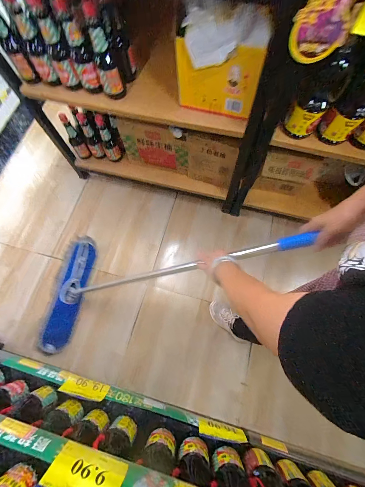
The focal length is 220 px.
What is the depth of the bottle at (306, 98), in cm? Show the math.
Edge pixels: (330, 59), (295, 138)
Physical size ~ 26.0 cm
Apparent size = sqrt((330 - 295)**2 + (138 - 59)**2) = 86 px
Depth = focal length * physical size / apparent size = 220 * 26.0 / 86 = 66.5 cm
